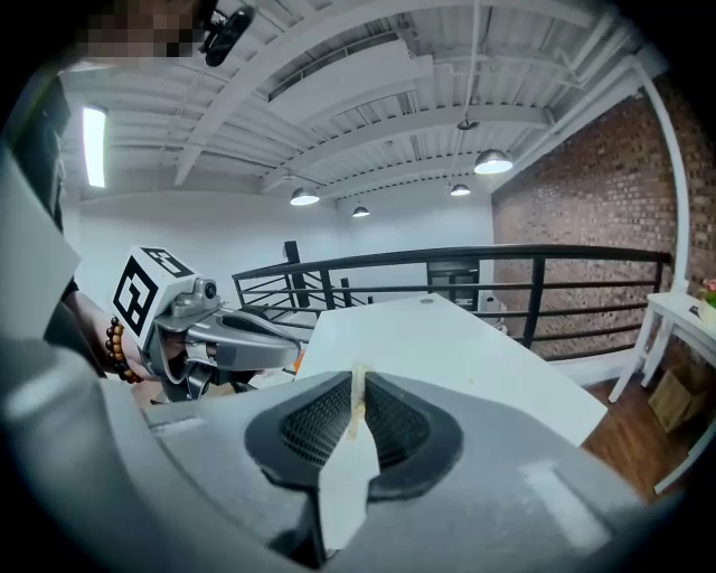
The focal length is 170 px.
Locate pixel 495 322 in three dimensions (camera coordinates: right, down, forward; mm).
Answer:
(3736, 930, 3868)

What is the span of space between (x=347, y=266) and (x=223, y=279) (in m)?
2.902

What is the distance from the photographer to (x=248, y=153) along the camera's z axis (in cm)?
216.1

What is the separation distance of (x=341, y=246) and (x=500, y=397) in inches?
244.01

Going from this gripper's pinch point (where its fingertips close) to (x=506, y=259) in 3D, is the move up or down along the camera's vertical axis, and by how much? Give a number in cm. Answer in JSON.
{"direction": "up", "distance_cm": 21.5}

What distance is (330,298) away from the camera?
4.300 ft

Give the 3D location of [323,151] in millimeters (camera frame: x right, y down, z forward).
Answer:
(-600, -2385, 2446)

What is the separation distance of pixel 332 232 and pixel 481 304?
5552 millimetres

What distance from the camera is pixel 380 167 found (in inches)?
144.72

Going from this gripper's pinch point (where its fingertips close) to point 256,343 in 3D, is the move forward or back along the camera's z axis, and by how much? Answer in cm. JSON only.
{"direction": "forward", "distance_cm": 2.7}

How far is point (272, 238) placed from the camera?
3636 millimetres

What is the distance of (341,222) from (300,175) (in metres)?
2.583

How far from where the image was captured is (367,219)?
5.533 metres

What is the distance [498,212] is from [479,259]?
16.443 feet

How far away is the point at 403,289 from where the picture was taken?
1056 millimetres

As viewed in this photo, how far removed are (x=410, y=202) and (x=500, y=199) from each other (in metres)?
2.691

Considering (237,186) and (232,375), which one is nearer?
(232,375)

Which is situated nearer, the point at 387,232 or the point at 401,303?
the point at 401,303

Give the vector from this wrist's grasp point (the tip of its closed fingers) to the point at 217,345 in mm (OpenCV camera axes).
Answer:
(-109, -7, 6)

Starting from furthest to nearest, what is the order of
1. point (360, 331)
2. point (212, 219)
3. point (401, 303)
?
point (212, 219), point (401, 303), point (360, 331)

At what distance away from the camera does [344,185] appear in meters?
4.205

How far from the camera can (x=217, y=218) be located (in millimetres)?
2501

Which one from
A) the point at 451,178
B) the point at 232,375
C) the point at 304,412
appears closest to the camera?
the point at 304,412

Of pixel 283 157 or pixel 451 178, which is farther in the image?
pixel 451 178

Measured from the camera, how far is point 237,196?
9.130 ft

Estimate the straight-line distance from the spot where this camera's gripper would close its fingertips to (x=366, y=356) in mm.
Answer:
373

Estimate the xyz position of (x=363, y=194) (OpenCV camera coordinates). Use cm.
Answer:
(15.5, -323.2, 534.4)
